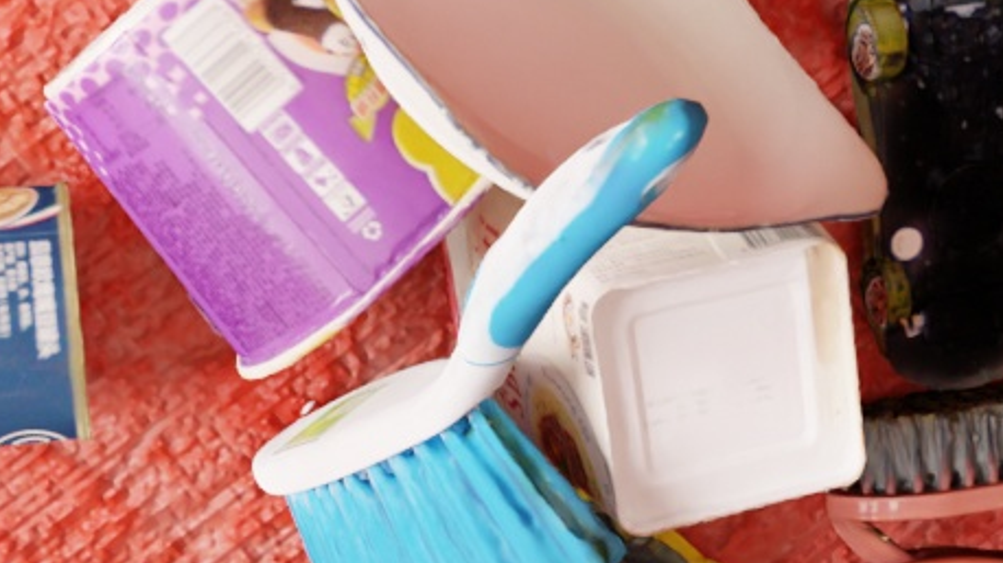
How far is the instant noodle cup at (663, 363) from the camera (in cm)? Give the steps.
Endpoints: (506, 392), (859, 389)
Physical span ≈ 10.7 cm
Span in pixels = sqrt((859 - 506)^2 + (392 - 389)^2) = 353 px
Focal length ≈ 2010 px
Distance from the camera = focal length * physical span / span in pixels = 2010 * 10.7 / 353 = 60.9 cm
